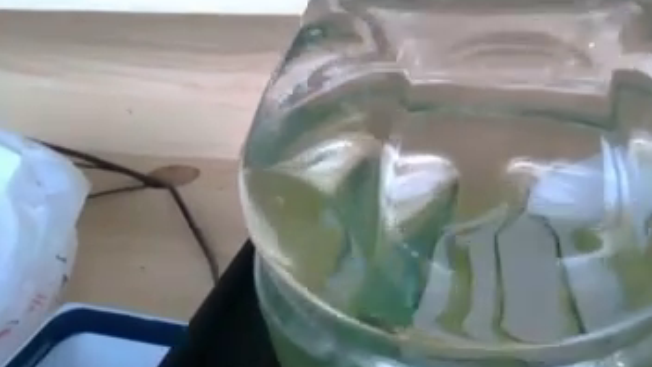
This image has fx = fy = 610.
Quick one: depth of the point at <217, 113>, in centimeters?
58 cm
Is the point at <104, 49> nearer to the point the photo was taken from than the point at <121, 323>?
no
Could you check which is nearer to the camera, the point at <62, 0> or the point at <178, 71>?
the point at <62, 0>
